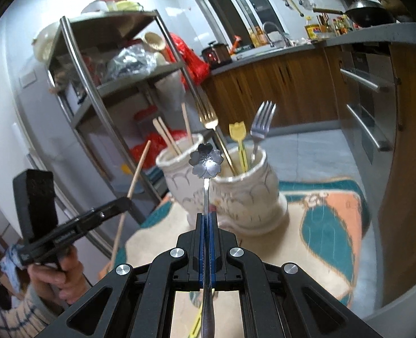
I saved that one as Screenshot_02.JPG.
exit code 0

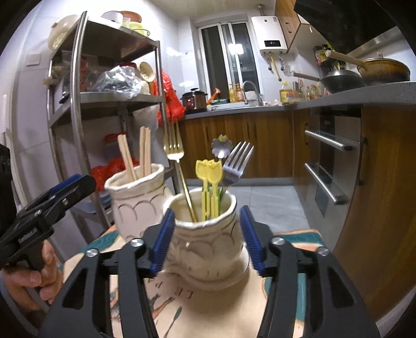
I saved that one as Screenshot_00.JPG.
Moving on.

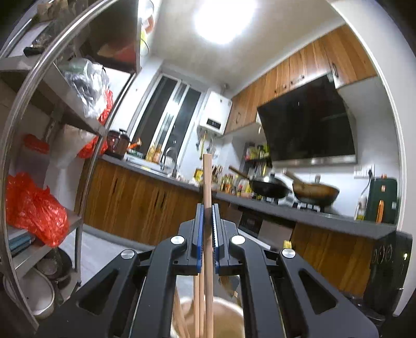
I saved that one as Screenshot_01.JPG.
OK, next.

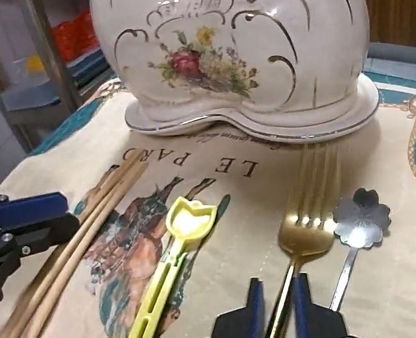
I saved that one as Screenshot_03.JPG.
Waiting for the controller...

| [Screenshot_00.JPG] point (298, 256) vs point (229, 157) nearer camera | point (298, 256) |
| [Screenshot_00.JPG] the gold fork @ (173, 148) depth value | 8.7 in |
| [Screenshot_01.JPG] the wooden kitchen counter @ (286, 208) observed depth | 23.7 in |
